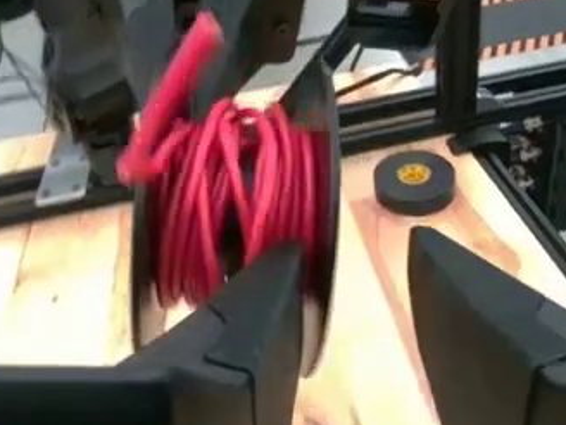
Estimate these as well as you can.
(1) Which word wrongly describes where the coil at 230,194 is relative to the tape roll at 416,180, left or right?
Solution: Right.
(2) If this photo were flipped top to bottom, would the tape roll at 416,180 appear to the right or left of the coil at 230,194?
Solution: Right.
